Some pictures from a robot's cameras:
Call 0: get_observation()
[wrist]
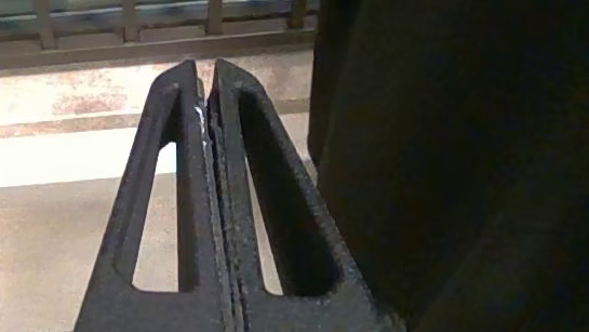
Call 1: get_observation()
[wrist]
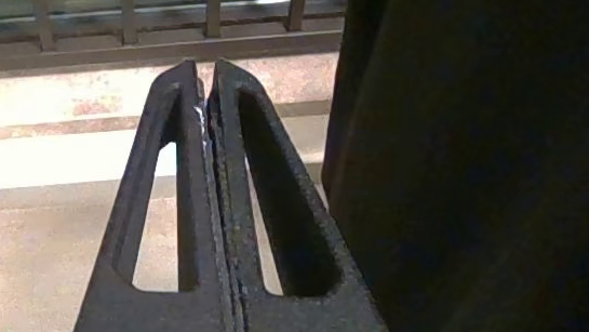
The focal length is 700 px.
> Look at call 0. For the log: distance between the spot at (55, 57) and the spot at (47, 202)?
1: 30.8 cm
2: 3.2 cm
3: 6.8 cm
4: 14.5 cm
1: 30.8 cm
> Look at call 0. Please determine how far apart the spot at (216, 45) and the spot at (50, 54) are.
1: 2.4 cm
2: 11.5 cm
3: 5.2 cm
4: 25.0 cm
4: 25.0 cm
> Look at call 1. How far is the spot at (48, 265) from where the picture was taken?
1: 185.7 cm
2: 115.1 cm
2: 115.1 cm
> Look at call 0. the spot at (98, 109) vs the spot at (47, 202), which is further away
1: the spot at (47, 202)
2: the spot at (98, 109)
1: the spot at (47, 202)
